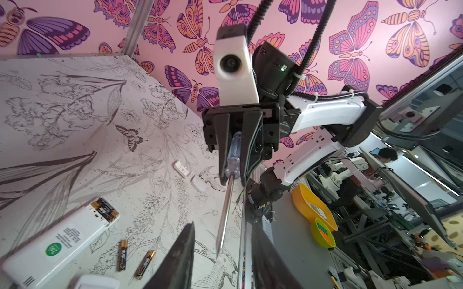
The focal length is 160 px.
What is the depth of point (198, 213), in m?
0.435
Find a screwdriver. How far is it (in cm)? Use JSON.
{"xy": [233, 152], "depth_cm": 16.6}
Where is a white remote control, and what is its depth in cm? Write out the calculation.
Pixel: (59, 240)
Edge pixels: (49, 228), (74, 257)
Size in the image = sqrt((74 - 49)**2 + (257 - 228)**2) = 38 px
True size ~ 5.4 cm
Depth = focal length * true size / size in the image = 160 * 5.4 / 38 = 22.7 cm
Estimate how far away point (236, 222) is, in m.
0.500
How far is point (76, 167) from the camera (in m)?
0.322
